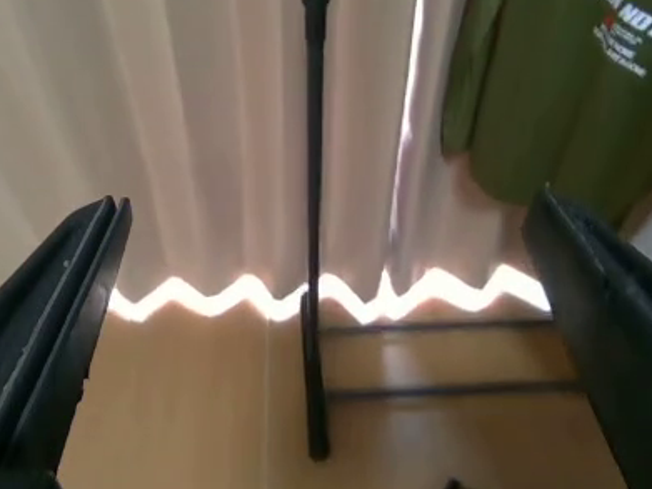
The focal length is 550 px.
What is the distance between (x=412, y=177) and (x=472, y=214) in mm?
185

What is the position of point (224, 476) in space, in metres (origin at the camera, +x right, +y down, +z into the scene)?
(-0.204, 0.459, 1.069)

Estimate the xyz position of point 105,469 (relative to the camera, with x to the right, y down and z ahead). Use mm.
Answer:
(-446, 455, 1068)

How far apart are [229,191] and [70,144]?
1.032 feet

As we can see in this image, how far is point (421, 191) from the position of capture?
3.617 ft

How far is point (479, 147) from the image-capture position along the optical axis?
0.971 m

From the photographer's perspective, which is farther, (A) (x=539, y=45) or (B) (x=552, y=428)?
(B) (x=552, y=428)

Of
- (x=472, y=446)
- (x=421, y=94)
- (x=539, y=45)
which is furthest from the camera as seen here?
(x=472, y=446)

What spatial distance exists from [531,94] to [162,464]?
37.68 inches

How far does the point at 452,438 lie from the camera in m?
1.134

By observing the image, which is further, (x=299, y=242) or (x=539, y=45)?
(x=299, y=242)

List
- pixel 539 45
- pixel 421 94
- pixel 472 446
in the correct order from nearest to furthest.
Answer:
1. pixel 539 45
2. pixel 421 94
3. pixel 472 446

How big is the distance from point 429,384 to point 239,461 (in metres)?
0.436

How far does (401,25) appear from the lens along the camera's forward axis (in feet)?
2.814

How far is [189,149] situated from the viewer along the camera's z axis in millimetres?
990

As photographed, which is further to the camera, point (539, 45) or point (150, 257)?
point (150, 257)

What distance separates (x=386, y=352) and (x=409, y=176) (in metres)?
0.425

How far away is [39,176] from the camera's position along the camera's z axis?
3.376ft

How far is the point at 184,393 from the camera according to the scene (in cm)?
118.1

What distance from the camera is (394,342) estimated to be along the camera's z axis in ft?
4.189

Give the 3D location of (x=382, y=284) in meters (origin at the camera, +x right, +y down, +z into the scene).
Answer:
(0.129, 0.093, 1.304)

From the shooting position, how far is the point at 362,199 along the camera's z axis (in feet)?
3.672

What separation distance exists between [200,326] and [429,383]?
0.544 m
